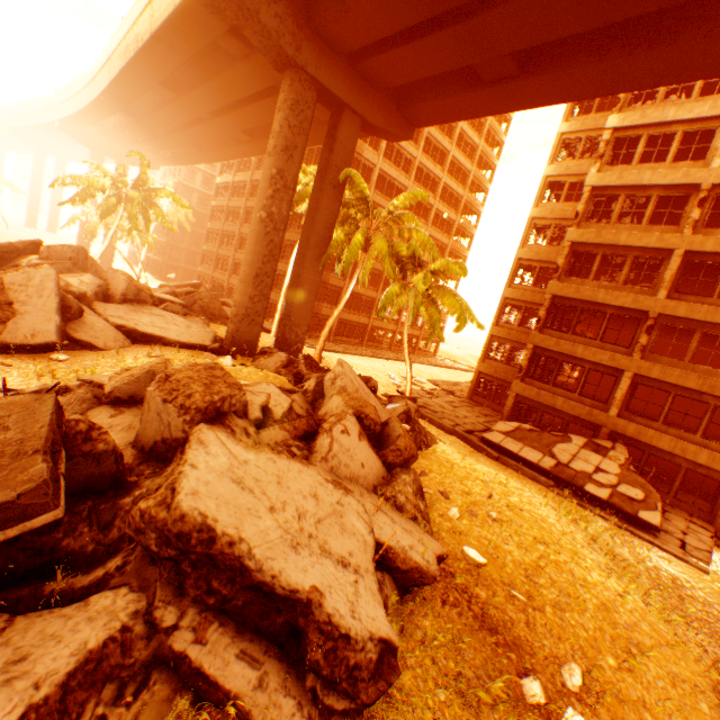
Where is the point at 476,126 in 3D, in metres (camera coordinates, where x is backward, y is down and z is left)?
(-45.62, -29.58, -14.76)

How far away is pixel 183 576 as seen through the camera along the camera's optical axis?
3.67 m

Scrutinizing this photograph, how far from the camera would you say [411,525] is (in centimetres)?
717

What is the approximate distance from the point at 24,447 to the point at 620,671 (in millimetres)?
9772

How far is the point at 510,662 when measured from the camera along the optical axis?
218 inches

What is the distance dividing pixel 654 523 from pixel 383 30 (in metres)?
21.7

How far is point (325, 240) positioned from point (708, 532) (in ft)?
70.9

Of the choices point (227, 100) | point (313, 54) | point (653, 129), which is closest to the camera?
point (313, 54)

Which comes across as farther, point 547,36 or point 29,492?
point 547,36

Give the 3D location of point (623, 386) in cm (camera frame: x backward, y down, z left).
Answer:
(-1780, 131, -1304)

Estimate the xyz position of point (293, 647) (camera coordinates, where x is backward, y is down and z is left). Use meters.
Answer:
(-3.69, 2.95, 0.69)

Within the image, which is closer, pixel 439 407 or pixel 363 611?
pixel 363 611

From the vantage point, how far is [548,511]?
1148 centimetres

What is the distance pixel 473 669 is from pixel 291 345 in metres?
17.0

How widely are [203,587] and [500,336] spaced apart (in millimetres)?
27283

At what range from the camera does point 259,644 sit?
364 centimetres

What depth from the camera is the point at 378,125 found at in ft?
63.8

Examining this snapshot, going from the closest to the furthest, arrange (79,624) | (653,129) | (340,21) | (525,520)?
(79,624) < (525,520) < (340,21) < (653,129)

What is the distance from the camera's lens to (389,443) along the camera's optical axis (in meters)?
9.62

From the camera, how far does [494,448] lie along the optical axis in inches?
699

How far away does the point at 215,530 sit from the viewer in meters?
3.58

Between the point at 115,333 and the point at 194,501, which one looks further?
the point at 115,333

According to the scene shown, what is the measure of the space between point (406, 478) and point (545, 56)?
56.2 ft
